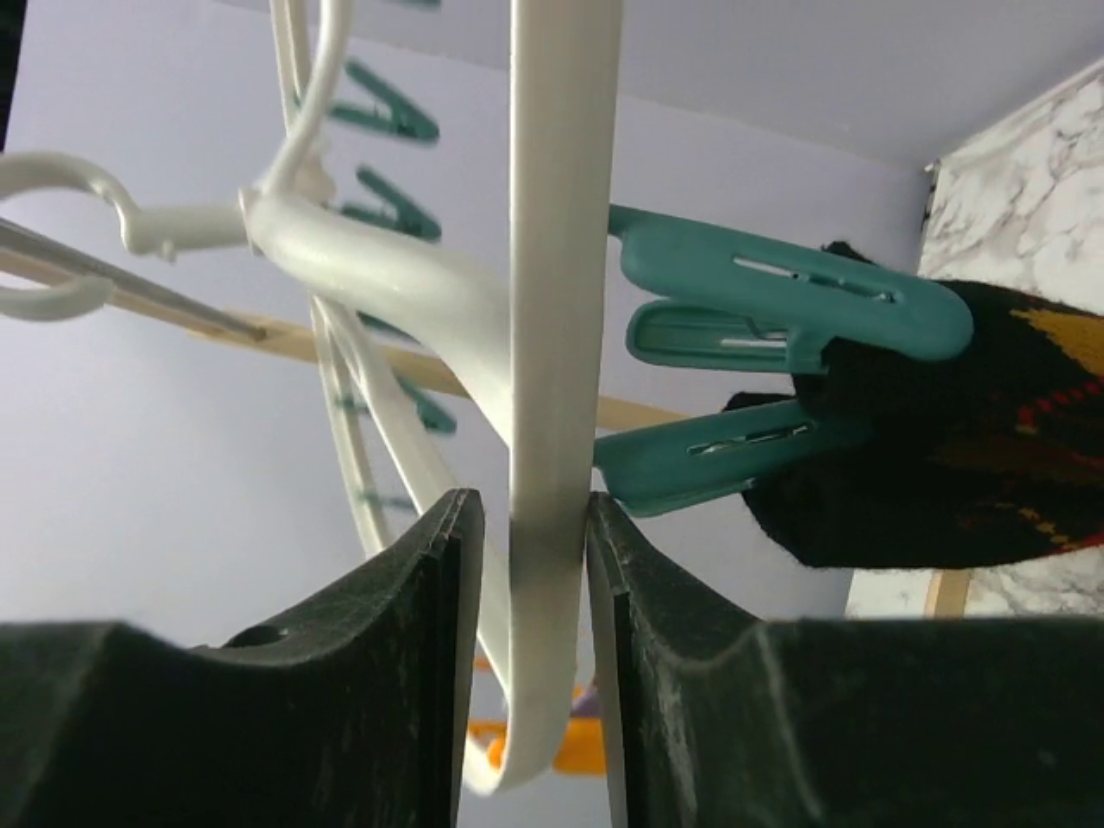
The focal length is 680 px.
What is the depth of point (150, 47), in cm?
68.3
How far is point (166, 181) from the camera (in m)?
0.68
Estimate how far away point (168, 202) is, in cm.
68.1
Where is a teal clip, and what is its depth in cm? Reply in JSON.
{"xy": [668, 466], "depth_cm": 15.9}
